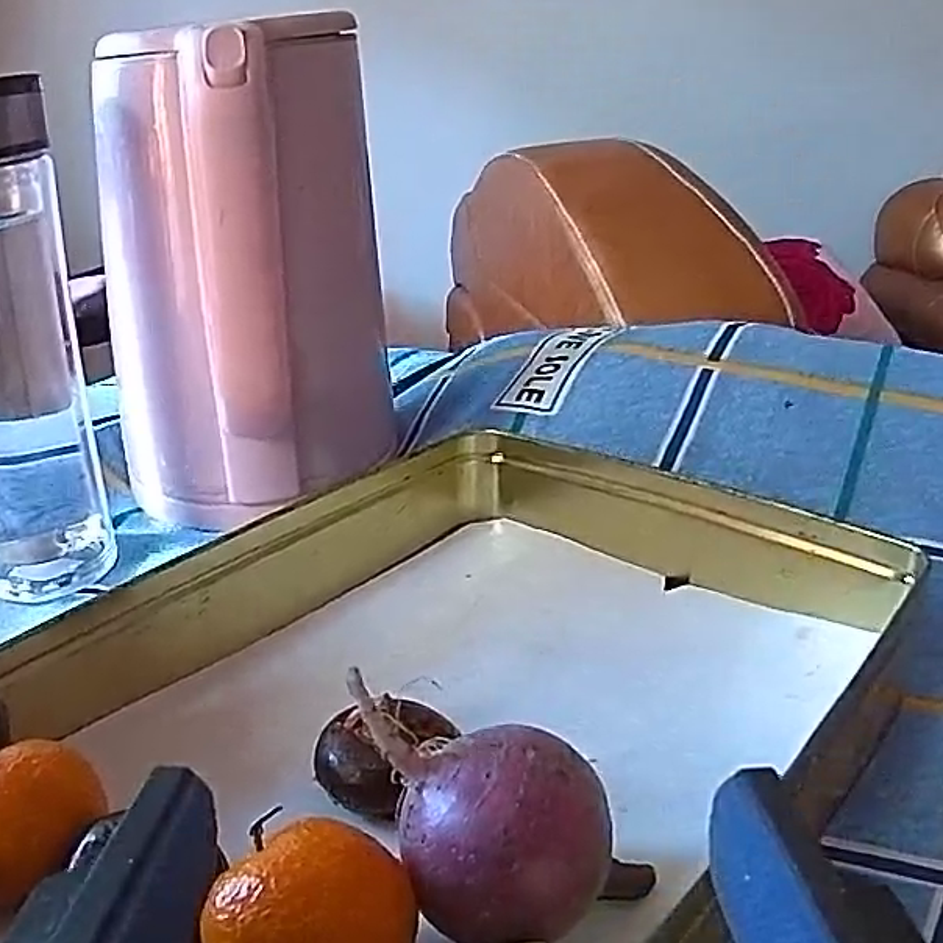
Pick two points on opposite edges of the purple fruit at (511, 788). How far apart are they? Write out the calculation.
True size ≈ 4.3 cm
Edges: (397, 822), (591, 765)
Size in the image = sqrt((591 - 397)^2 + (822 - 765)^2) = 202 px
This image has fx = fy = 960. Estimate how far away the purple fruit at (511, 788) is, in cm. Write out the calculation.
Distance = focal length * true size / size in the image = 960 * 4.3 / 202 = 20.4 cm
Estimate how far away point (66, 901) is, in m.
0.09
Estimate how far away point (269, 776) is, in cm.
27.0
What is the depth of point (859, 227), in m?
2.48
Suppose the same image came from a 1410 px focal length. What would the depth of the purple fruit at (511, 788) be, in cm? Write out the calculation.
Distance = focal length * true size / size in the image = 1410 * 4.3 / 202 = 30.0 cm
